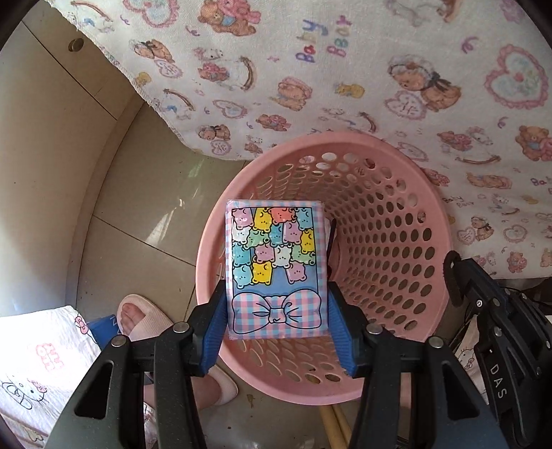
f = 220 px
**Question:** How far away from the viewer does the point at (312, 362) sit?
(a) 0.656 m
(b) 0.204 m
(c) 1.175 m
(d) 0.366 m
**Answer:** (b)

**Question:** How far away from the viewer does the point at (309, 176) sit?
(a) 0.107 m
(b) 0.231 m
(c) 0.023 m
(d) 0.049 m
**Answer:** (b)

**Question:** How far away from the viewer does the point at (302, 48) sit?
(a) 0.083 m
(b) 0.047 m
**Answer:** (a)

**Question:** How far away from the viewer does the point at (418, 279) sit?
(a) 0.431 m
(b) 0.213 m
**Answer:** (b)

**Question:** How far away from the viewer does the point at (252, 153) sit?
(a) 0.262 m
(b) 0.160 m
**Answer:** (a)

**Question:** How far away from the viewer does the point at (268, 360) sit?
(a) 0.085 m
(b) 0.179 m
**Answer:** (b)

